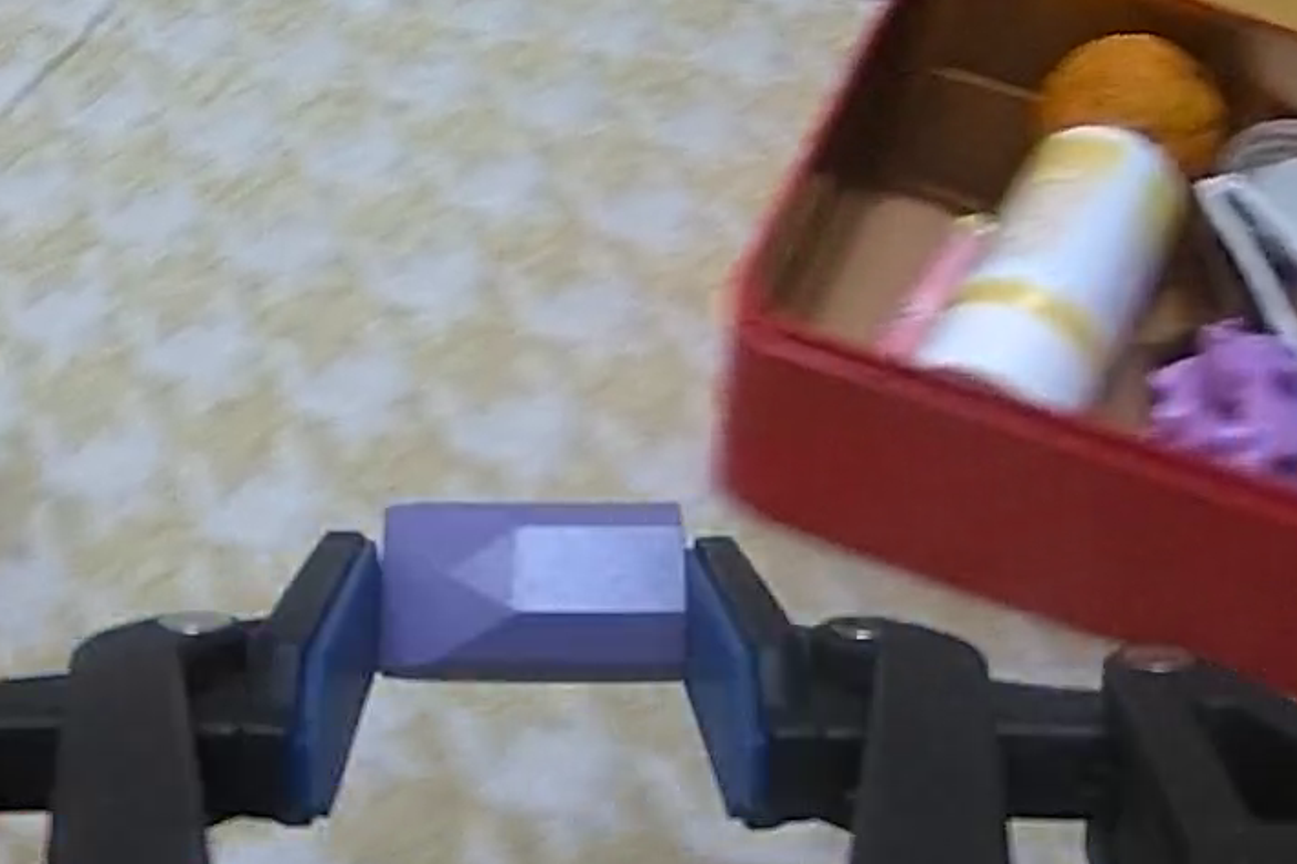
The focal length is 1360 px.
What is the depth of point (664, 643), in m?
0.139
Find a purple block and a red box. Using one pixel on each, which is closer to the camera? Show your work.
Purple block: at (488, 589), depth ≈ 14.1 cm
Red box: at (1005, 499), depth ≈ 27.7 cm
Comparison: 14.1 < 27.7
Closer: purple block
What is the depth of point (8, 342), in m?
0.367
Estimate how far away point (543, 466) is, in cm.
33.4
